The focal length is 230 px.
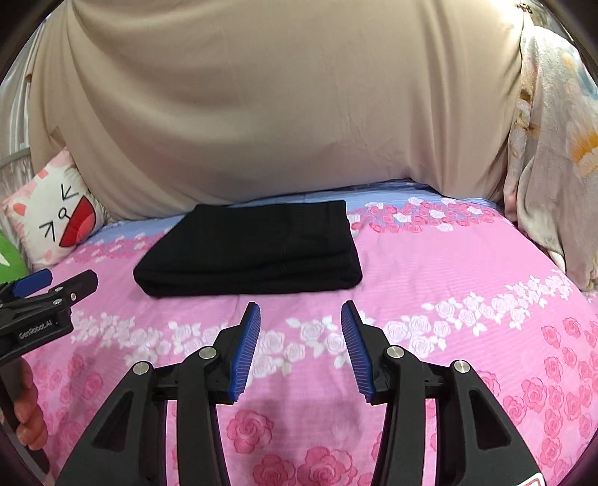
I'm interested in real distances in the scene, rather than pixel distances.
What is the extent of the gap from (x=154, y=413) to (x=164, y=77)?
524 mm

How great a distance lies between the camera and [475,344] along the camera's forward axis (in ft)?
0.50

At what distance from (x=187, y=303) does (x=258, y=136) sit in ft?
1.06

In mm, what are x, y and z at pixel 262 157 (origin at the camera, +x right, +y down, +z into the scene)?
(-75, -189, 437)

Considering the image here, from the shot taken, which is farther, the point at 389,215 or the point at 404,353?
the point at 389,215

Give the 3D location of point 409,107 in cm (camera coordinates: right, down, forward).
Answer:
(22.1, -29.1, 36.0)

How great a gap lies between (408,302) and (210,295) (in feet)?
0.69

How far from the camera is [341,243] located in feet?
0.84

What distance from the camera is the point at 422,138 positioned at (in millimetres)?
408

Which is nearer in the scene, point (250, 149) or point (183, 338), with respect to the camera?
point (183, 338)

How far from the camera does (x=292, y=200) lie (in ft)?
1.61

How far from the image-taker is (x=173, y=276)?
0.25 metres

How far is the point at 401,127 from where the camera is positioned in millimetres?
392

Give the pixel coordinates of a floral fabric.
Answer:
(553, 150)

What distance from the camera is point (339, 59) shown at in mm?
300

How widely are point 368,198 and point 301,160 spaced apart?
156 millimetres

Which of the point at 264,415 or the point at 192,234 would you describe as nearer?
the point at 264,415

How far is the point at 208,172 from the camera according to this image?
46.4 cm
